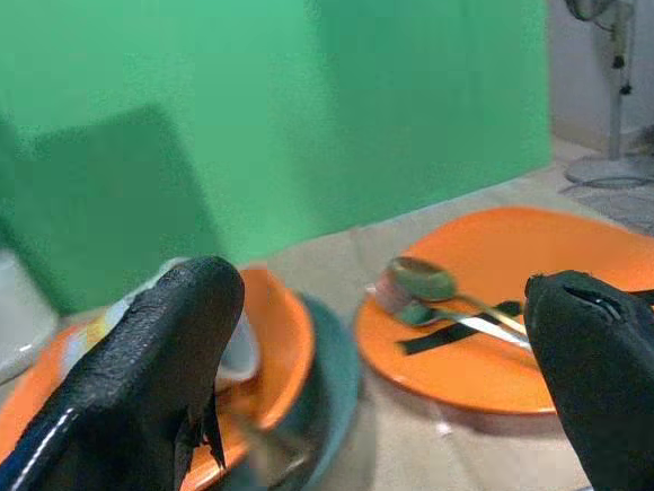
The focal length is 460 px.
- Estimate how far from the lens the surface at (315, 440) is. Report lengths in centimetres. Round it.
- roughly 25 cm
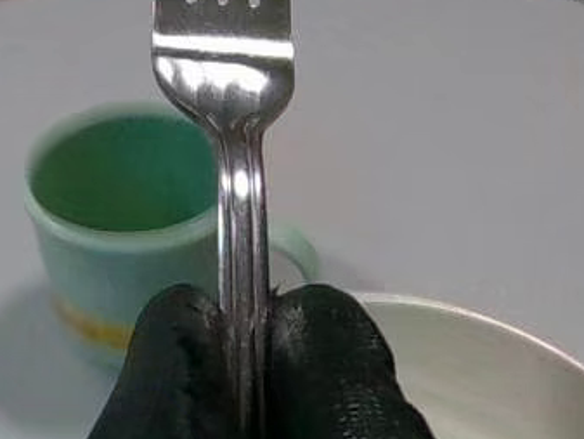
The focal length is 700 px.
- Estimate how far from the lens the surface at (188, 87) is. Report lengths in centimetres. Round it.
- roughly 12 cm
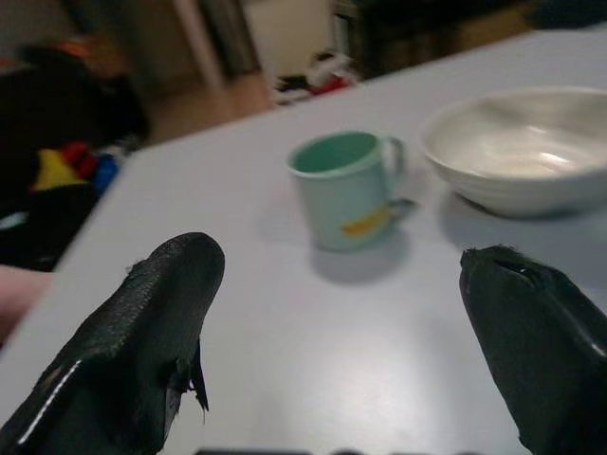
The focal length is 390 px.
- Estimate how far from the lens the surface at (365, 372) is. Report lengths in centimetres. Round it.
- roughly 24 cm
